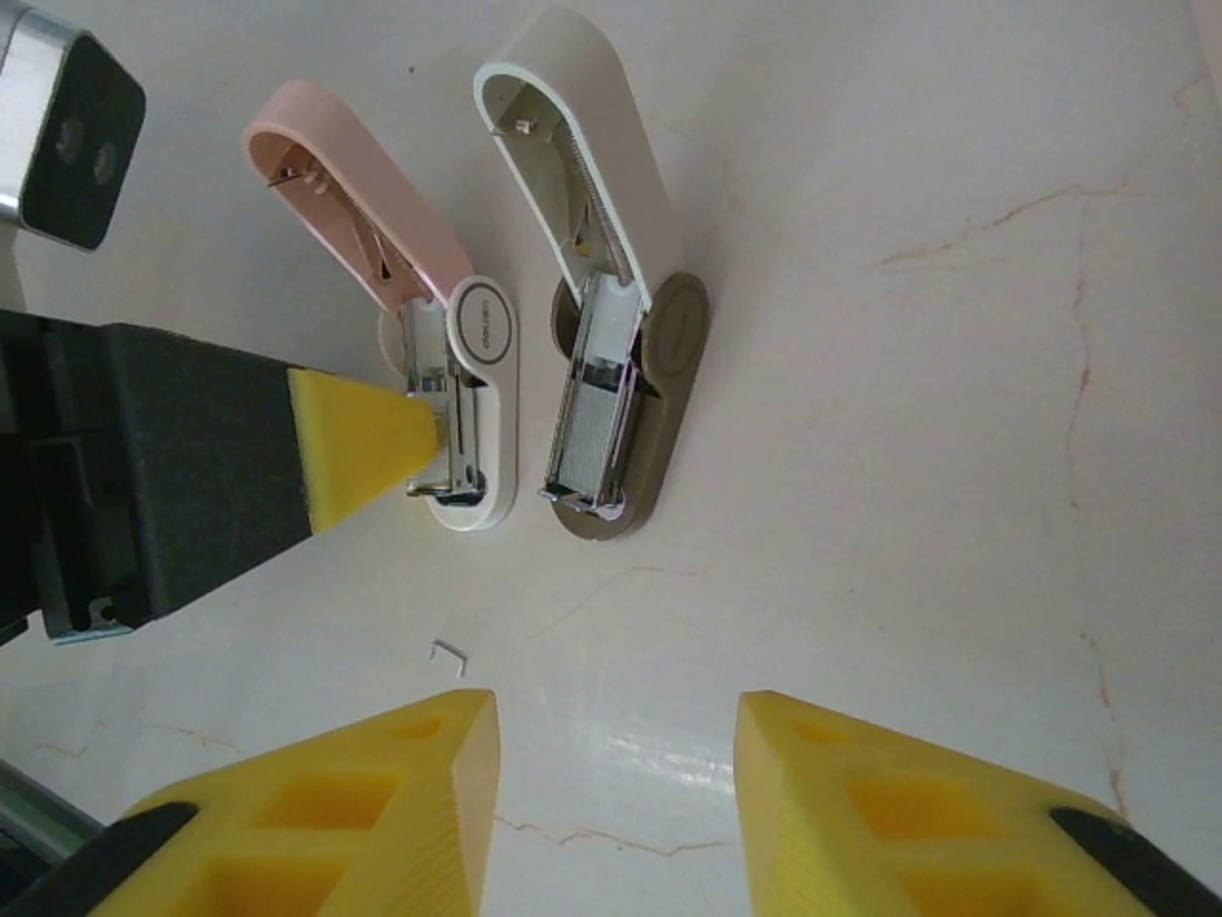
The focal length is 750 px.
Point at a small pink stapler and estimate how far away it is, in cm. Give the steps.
Location: (447, 329)
Endpoints: (308, 82), (511, 504)
Apparent span = sqrt((511 - 308)^2 + (504 - 82)^2) = 468 px
Real span ≈ 10.8 cm
Depth = focal length * real span / apparent span = 750 * 10.8 / 468 = 17.3 cm
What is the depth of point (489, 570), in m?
0.207
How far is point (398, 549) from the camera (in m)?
0.225
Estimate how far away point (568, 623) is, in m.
0.193
